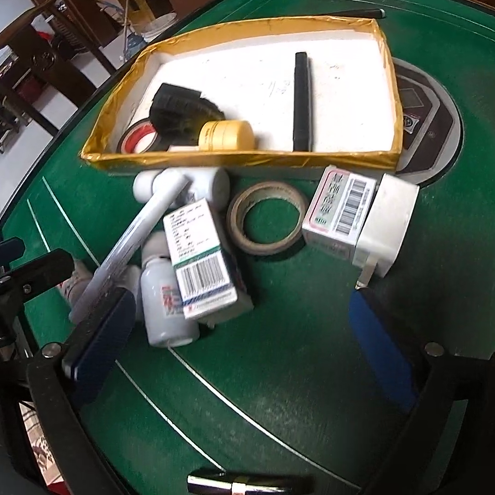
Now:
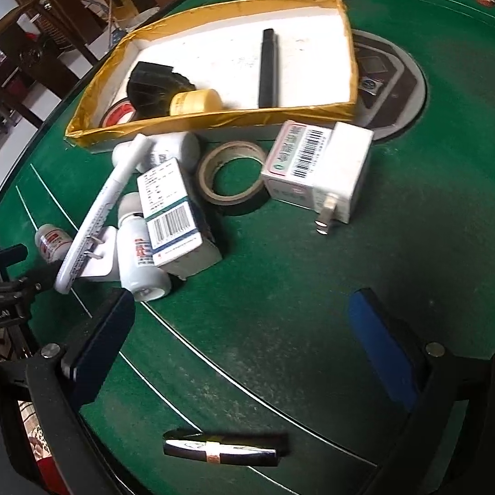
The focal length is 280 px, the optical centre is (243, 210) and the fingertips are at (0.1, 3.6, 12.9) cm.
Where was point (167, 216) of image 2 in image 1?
[198, 265]
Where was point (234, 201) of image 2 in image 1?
[269, 251]
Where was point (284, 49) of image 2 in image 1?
[318, 75]
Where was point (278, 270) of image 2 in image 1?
[311, 323]
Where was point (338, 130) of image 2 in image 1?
[383, 184]
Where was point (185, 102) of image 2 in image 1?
[215, 134]
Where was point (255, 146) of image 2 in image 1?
[290, 188]
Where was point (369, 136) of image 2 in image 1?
[415, 192]
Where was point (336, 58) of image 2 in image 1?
[376, 93]
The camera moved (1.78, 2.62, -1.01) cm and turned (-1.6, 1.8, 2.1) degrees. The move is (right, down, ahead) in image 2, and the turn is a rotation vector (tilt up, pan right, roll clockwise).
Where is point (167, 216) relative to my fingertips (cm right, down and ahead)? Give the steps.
In image 1: (198, 265)
Lens distortion: small
Without the rotation = (198, 265) rotated by (1.6, -1.8, -2.1) degrees = (191, 259)
Parallax in y = 259 - 216 = 43 px
Pixels from centre = 259 - 210 = 49 px
Depth = (focal length * move down - pixels from centre * move ahead) / parallax = (280 * 2.62 - 49 * (-1.01)) / 43 = (733.6 - (-49.49)) / 43 = 783.09 / 43 = 18.2 cm
Right of the camera: about -5.1 cm
Down from the camera: about 0.4 cm
Offset = (right, down, depth) - fingertips = (-5.1, 0.4, 18.2) - (0.1, 3.6, 12.9) = (-5.2, -3.2, 5.3) cm
Between the fingers? no
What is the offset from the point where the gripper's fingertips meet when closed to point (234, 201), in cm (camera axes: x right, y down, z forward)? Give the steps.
In image 1: (269, 251)
Lens distortion: small
Without the rotation = (269, 251) rotated by (1.6, -1.8, -2.1) degrees = (261, 242)
Parallax in y = 242 - 201 = 41 px
Pixels from centre = 242 - 210 = 32 px
Depth = (focal length * move down - pixels from centre * move ahead) / parallax = (280 * 2.62 - 32 * (-1.01)) / 41 = (733.6 - (-32.32)) / 41 = 765.92 / 41 = 18.7 cm
Right of the camera = (x - centre x) * depth / focal length = (234 - 243) * 18.7 / 280 = -0.6 cm
Down from the camera = (y - centre y) * depth / focal length = (201 - 210) * 18.7 / 280 = -0.6 cm
Offset = (right, down, depth) - fingertips = (-0.6, -0.6, 18.7) - (0.1, 3.6, 12.9) = (-0.7, -4.2, 5.8) cm
Between the fingers? no
